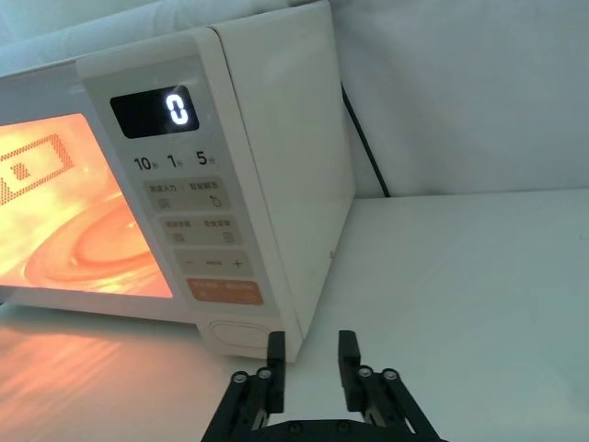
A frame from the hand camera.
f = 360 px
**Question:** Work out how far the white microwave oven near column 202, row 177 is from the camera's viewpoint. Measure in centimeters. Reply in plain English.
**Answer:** That's 21.4 centimeters.

